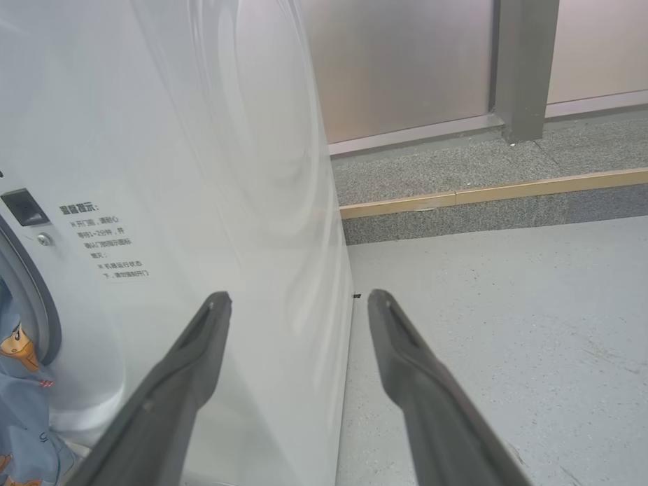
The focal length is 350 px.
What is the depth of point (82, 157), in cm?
15.7
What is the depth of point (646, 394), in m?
0.472
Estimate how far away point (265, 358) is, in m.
0.279
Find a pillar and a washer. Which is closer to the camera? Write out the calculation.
Pillar: at (518, 69), depth ≈ 84.8 cm
Washer: at (190, 174), depth ≈ 19.8 cm
Compare the depths: 19.8 < 84.8
Answer: washer
